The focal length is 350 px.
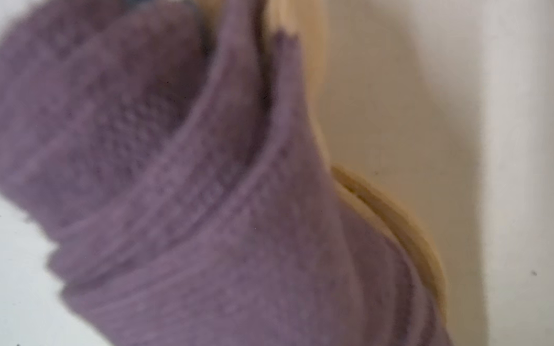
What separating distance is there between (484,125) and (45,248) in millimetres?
147

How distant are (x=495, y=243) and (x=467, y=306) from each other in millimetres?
18

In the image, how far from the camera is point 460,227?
89 millimetres

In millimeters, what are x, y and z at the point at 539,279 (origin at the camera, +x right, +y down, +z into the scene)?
(66, 25, 87)

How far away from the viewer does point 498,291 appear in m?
0.090

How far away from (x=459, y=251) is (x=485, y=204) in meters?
0.013

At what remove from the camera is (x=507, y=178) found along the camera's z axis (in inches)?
3.35

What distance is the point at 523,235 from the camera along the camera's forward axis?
8.6 cm

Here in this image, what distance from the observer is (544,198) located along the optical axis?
8.4cm

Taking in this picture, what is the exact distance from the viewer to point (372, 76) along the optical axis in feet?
0.292

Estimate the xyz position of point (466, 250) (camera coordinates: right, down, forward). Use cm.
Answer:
(4.9, 1.9, 9.0)

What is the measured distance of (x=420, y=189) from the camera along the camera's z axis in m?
0.090

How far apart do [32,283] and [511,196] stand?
0.537 ft

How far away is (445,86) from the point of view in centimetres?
8.5

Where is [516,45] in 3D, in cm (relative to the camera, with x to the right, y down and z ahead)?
(5.3, -2.6, 8.1)

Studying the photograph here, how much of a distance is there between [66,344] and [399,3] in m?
0.159

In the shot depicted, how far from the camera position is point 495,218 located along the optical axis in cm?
8.7
